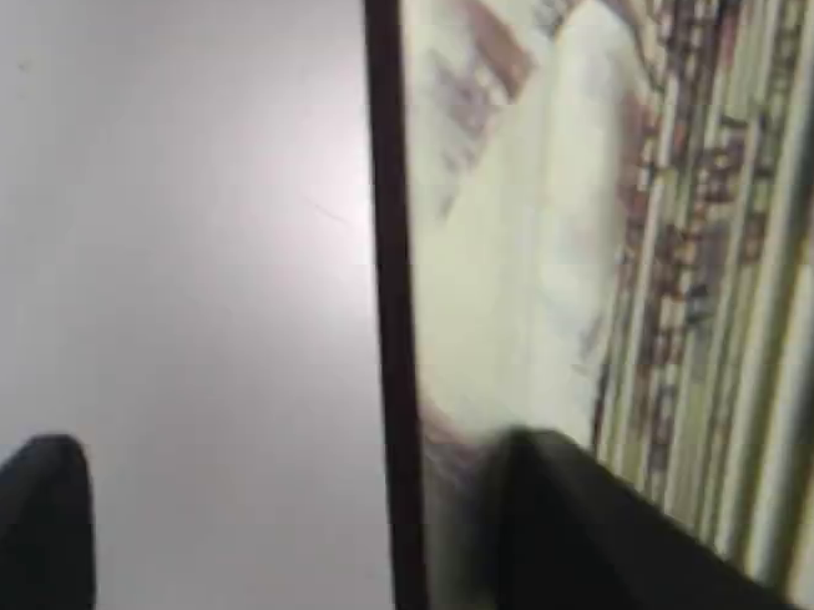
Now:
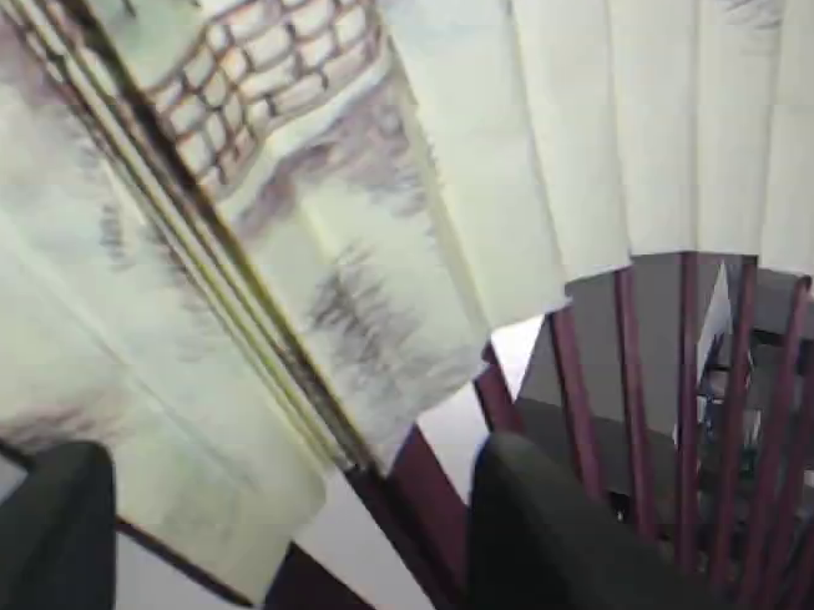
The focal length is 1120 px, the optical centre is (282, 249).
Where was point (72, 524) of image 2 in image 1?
on the gripper
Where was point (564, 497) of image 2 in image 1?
on the gripper
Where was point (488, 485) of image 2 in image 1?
on the gripper
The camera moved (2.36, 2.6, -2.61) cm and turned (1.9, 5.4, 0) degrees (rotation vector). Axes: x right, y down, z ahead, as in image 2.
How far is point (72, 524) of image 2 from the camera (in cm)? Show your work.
Same point in image 1: it moves with the camera, so can't triangulate
Depth: about 9.7 cm
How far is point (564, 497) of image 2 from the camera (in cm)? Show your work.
Same point in image 1: it moves with the camera, so can't triangulate
Depth: about 10.2 cm
